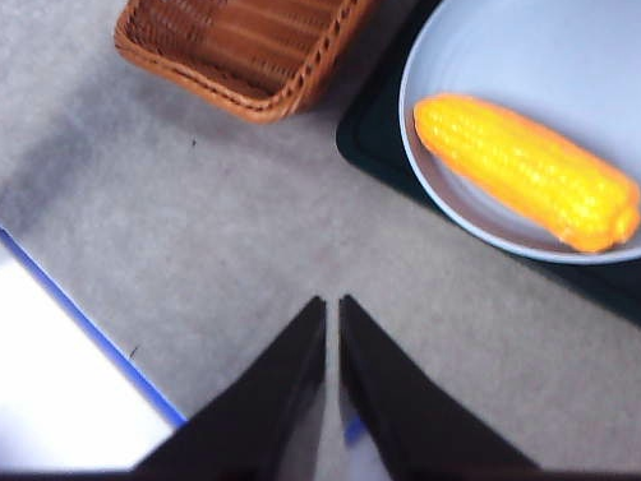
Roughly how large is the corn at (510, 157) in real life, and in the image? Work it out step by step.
Real span ≈ 13.3 cm
Opposite edges: (417, 102), (633, 231)
Apparent span = sqrt((633 - 417)^2 + (231 - 102)^2) = 252 px
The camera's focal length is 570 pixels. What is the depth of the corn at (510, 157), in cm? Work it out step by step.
Depth = focal length * real span / apparent span = 570 * 13.3 / 252 = 30.1 cm
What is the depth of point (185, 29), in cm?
47.2
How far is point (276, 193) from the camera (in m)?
0.401
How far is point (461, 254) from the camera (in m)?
0.335
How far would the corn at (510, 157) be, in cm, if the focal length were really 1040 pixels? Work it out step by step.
Depth = focal length * real span / apparent span = 1040 * 13.3 / 252 = 54.9 cm
